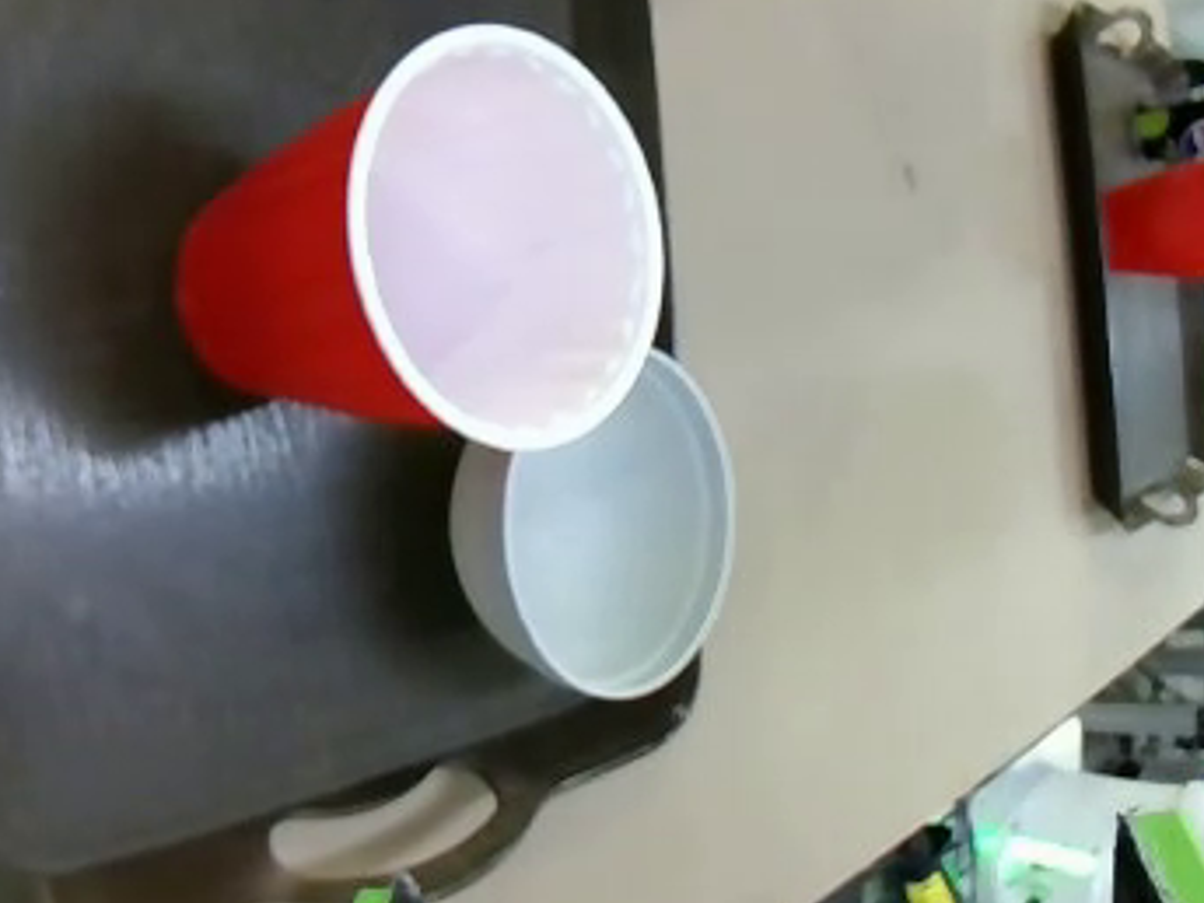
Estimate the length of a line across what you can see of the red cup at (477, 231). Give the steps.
Real size ≈ 11.3 cm
Edge pixels: (240, 180), (664, 273)
Size in pixels = √((664 - 240)² + (273 - 180)²) = 434 px
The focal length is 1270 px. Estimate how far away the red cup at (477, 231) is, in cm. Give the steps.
Distance = focal length × real size / size in pixels = 1270 × 11.3 / 434 = 33.1 cm
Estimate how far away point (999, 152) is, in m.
0.805
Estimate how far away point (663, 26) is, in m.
0.537
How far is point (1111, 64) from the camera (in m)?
0.925
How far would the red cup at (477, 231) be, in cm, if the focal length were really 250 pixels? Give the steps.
Distance = focal length × real size / size in pixels = 250 × 11.3 / 434 = 6.5 cm
